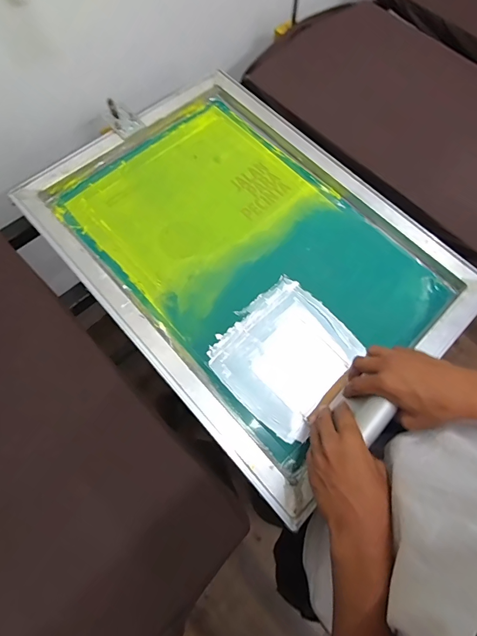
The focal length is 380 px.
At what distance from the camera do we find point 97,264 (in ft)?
1.928

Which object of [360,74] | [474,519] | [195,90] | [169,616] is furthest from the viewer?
[360,74]

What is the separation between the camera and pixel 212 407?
20.42 inches

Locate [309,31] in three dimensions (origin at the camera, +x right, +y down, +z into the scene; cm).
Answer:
(16.5, -66.2, 79.7)

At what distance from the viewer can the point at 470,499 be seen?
0.278m

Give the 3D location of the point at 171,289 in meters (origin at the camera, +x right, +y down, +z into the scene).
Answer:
(-0.104, -0.048, 0.597)

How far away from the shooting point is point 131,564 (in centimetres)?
51.7

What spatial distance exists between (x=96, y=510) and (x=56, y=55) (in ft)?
2.730

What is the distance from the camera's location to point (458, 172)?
789 millimetres

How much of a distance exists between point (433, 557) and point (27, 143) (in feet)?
3.144

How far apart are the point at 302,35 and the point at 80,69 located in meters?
0.505

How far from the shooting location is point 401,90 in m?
0.792

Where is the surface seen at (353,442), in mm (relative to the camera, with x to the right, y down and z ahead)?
(118, 125, 389)

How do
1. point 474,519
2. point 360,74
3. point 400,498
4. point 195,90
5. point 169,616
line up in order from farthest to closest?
1. point 360,74
2. point 195,90
3. point 169,616
4. point 400,498
5. point 474,519

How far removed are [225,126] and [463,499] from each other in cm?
68.8

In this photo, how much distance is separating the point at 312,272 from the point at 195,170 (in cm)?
28.9

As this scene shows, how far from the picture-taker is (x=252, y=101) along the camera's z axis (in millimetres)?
699

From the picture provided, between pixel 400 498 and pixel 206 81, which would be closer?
pixel 400 498

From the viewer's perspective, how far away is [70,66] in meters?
0.764

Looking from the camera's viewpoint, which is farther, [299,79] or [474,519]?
[299,79]

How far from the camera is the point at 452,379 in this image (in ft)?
1.249

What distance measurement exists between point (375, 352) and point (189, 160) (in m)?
0.479

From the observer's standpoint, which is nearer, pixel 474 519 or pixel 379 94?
pixel 474 519
